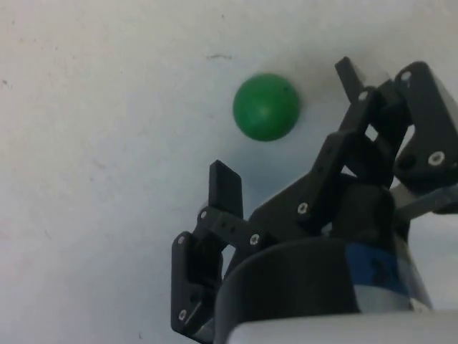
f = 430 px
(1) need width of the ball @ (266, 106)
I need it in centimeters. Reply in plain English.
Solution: The width across the ball @ (266, 106) works out to 4.2 centimeters.
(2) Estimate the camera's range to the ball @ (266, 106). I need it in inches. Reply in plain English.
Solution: Measured from the camera, the ball @ (266, 106) is 10.5 inches away.
